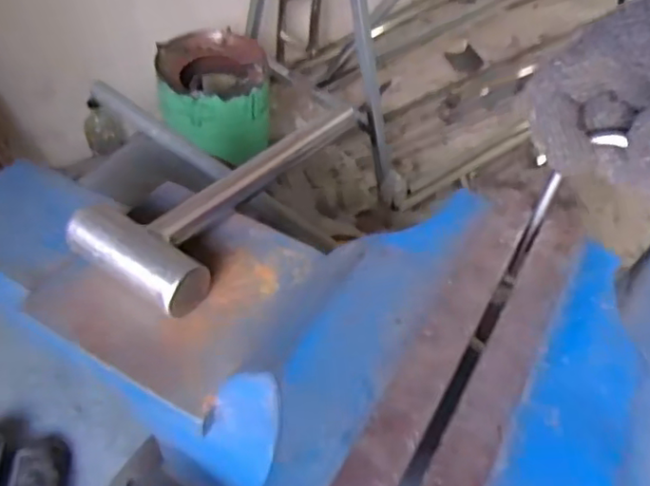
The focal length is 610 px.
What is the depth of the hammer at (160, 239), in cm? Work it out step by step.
Edges: (65, 232), (355, 122)
Actual size parallel to the image plane ~ 23.6 cm
Apparent size = sqrt((355 - 65)**2 + (232 - 122)**2) = 310 px
Distance from the camera = focal length * actual size / apparent size = 610 * 23.6 / 310 = 46.4 cm
